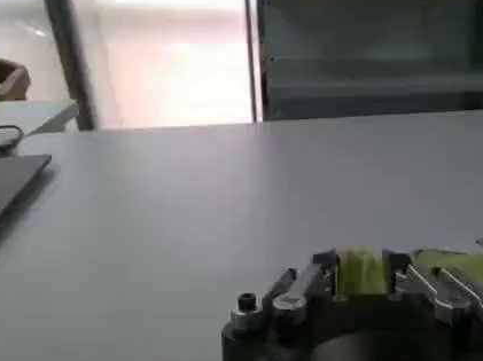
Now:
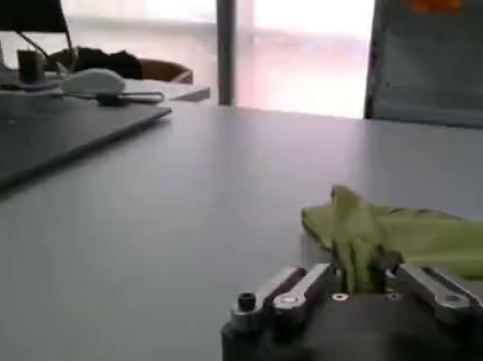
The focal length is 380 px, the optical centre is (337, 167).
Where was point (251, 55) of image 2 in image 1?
[100, 39]
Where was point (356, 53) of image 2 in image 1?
[227, 25]
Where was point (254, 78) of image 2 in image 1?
[111, 65]
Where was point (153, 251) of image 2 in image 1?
out of view
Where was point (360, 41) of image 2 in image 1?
[230, 12]
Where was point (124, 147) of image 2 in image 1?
[16, 237]
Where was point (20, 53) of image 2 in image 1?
out of view
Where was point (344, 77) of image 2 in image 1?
[220, 54]
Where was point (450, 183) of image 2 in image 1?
[408, 199]
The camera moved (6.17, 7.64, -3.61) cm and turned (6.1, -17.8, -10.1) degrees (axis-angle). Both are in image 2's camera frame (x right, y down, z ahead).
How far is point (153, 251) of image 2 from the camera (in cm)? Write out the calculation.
Match in image 1: out of view, so can't triangulate
Depth ~ 22.3 cm
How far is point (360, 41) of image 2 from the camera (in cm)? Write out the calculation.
Match in image 1: (230, 12)
Lens distortion: small
Corrected for the turn = (230, 12) rotated by (-6.1, 17.8, 10.1) degrees = (375, 56)
Shift in x = 375 - 360 = 15 px
Pixels from centre = 375 - 337 = 38 px
Depth = (focal length * move right - pixels from centre * move ahead) / shift = (380 * 6.17 - 38 * (-3.61)) / 15 = (2344.6 - (-137.18)) / 15 = 2481.78 / 15 = 165.5 cm
